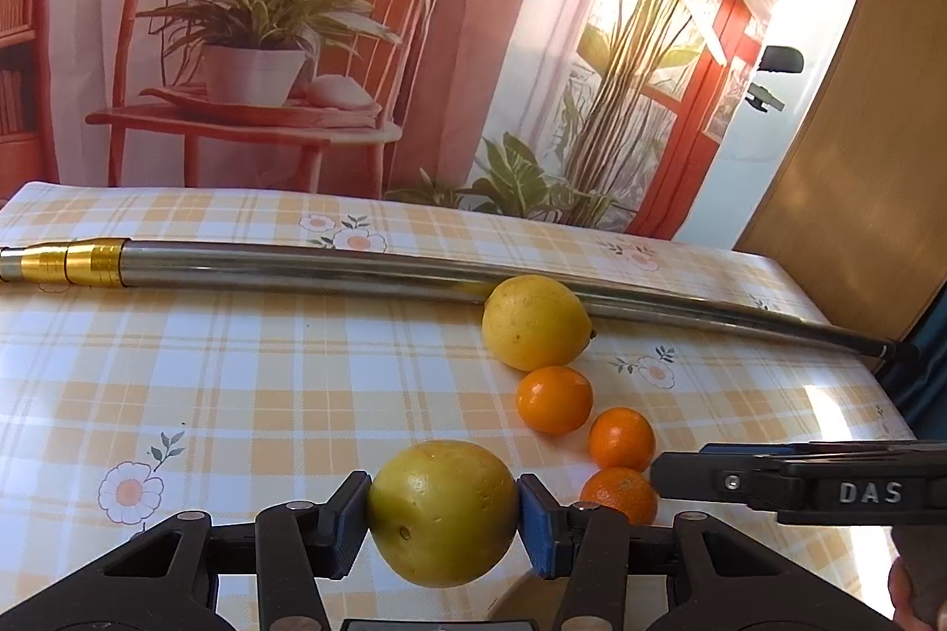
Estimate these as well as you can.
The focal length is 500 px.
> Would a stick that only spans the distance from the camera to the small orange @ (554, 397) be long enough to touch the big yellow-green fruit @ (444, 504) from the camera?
yes
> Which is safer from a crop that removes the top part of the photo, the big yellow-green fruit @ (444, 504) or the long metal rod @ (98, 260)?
the big yellow-green fruit
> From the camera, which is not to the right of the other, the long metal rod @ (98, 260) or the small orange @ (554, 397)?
the long metal rod
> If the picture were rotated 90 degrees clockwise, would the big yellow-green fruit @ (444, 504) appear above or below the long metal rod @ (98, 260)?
below
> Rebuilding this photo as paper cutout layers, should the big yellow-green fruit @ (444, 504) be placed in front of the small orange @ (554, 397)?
yes
